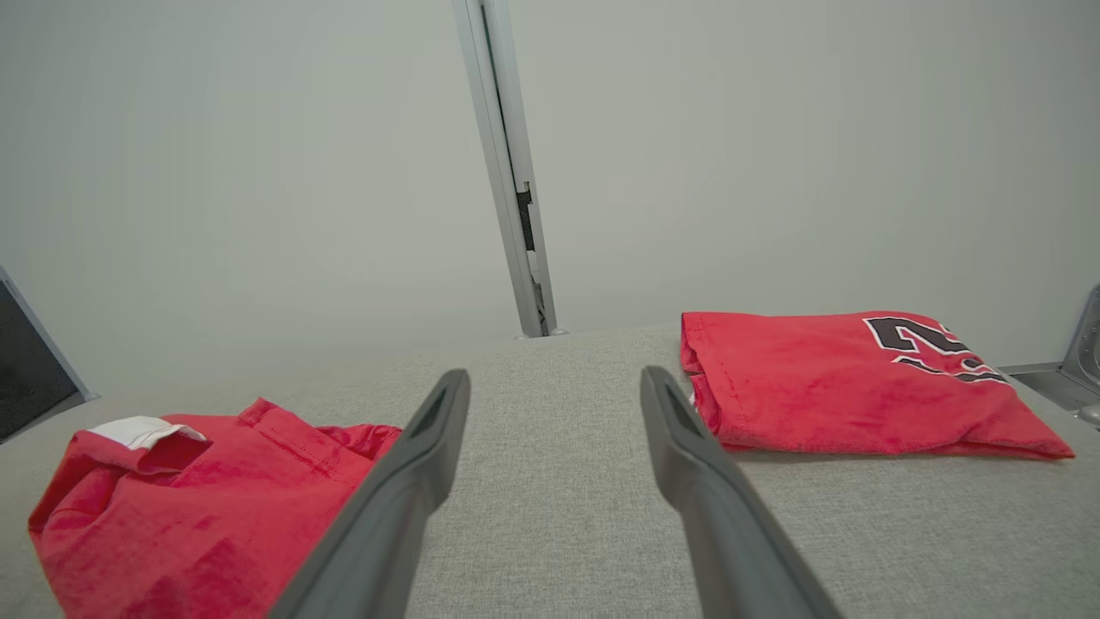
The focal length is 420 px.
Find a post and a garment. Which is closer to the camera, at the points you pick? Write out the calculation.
Post: pixel (508, 172), depth ≈ 67.1 cm
Garment: pixel (198, 508), depth ≈ 19.4 cm
Depths: 19.4 < 67.1
Closer to the camera: garment
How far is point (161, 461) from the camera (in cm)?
22.5
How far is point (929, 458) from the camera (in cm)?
24.4
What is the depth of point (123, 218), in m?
0.708
